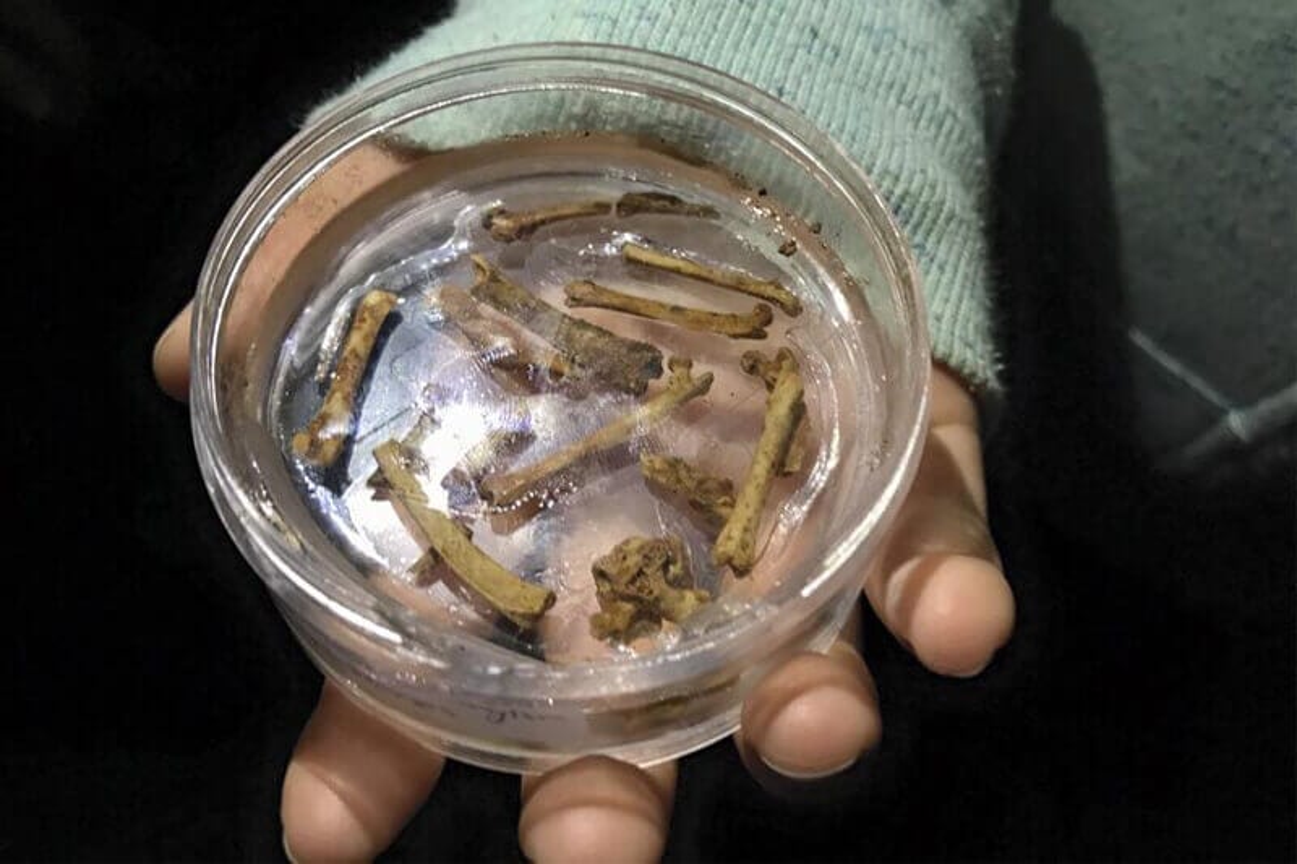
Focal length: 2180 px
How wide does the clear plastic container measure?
78 millimeters
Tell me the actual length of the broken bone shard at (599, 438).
27 millimeters
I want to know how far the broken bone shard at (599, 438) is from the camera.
233 millimeters
